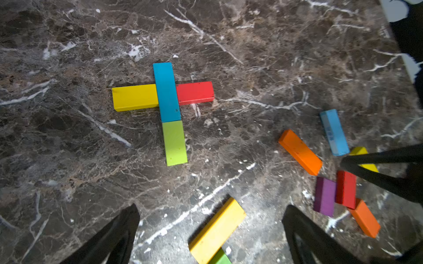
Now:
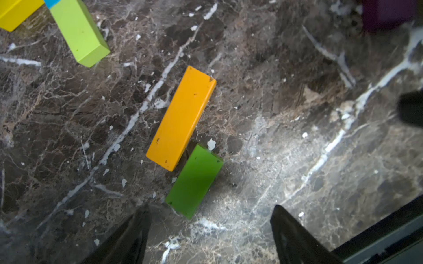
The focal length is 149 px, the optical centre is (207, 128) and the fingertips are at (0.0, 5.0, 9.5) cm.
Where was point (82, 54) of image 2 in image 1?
[172, 162]
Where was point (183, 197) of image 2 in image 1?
out of view
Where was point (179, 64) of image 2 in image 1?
[225, 189]
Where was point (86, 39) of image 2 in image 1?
[179, 154]
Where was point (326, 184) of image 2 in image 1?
out of view
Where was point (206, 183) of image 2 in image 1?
out of view
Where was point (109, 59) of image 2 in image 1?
[183, 166]
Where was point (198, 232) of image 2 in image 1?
out of view
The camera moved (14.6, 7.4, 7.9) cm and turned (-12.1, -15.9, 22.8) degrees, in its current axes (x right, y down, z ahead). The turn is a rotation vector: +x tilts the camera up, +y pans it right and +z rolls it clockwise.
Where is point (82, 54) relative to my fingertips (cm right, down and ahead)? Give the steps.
Match in image 1: (172, 162)
Lens distortion: small
Without the rotation = (172, 162) rotated by (12.1, 15.9, -22.8) degrees = (223, 133)
Disparity in x = 223 - 82 = 141 px
Pixels from centre = 223 - 207 = 16 px
Depth = (focal length * move right - pixels from centre * move ahead) / disparity = (149 * 14.6 - 16 * 7.9) / 141 = (2175.4 - 126.4) / 141 = 2049 / 141 = 14.5 cm
Right of the camera ≈ -12.3 cm
Down from the camera ≈ -6.8 cm
Offset = (right, down, depth) - fingertips = (-12.3, -6.8, 14.5) - (0.0, 5.0, 9.5) = (-12.3, -11.8, 5.0) cm
Between the fingers? no
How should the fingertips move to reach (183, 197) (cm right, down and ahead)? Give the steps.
Match in image 1: out of view, so can't triangulate
Depth by eye ≈ 13.7 cm
Right of the camera ≈ -2.3 cm
Down from the camera ≈ 6.0 cm
Offset = (right, down, depth) - fingertips = (-2.3, 6.0, 13.7) - (0.0, 5.0, 9.5) = (-2.3, 1.0, 4.2) cm
Between the fingers? no
